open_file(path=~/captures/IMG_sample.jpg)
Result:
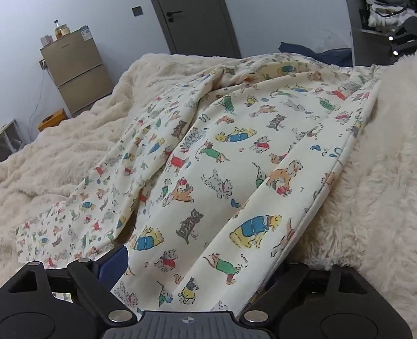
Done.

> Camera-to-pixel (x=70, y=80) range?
The distance from the camera to pixel (x=70, y=80) is 134 centimetres.
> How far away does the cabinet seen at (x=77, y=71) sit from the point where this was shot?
The cabinet seen at (x=77, y=71) has a depth from the camera of 135 centimetres.
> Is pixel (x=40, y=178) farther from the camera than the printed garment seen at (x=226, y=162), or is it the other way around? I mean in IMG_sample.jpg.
As for pixel (x=40, y=178) and the printed garment seen at (x=226, y=162), the farther away is pixel (x=40, y=178).
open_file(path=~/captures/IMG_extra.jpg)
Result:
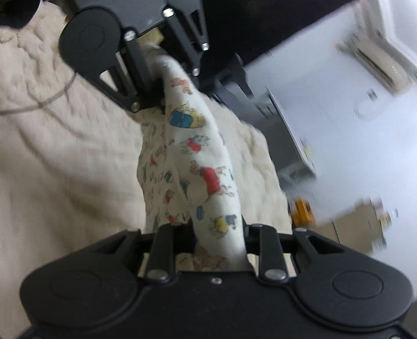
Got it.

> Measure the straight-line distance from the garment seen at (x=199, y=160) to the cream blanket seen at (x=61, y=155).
The garment seen at (x=199, y=160) and the cream blanket seen at (x=61, y=155) sit about 30 centimetres from each other.
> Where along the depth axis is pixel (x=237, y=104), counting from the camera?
From the lens, pixel (x=237, y=104) is about 187 centimetres away.
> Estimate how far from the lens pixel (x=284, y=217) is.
Along the camera's viewing axis, pixel (x=284, y=217) is 97 centimetres out.
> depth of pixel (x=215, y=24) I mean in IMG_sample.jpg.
Pixel (x=215, y=24) is at a depth of 222 centimetres.
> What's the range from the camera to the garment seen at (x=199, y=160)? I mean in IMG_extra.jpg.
The picture puts the garment seen at (x=199, y=160) at a depth of 11 centimetres.
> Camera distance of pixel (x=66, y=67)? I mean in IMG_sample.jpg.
The distance from the camera to pixel (x=66, y=67) is 129 centimetres.
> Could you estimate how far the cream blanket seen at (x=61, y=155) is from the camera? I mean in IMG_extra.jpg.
Measured from the camera, the cream blanket seen at (x=61, y=155) is 28 centimetres away.
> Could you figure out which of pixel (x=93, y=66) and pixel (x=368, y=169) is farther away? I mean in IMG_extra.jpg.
Between pixel (x=93, y=66) and pixel (x=368, y=169), the greater distance from the camera belongs to pixel (x=368, y=169).
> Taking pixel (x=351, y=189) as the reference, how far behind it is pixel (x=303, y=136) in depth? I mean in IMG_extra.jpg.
The camera's distance to pixel (x=303, y=136) is greater than its distance to pixel (x=351, y=189) by 48 centimetres.
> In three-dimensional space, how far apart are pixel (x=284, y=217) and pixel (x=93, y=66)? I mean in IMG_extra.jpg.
The direct distance between pixel (x=284, y=217) and pixel (x=93, y=66) works out to 103 centimetres.
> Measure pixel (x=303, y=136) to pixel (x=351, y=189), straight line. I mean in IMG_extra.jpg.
From pixel (x=303, y=136) to pixel (x=351, y=189) it is 77 centimetres.
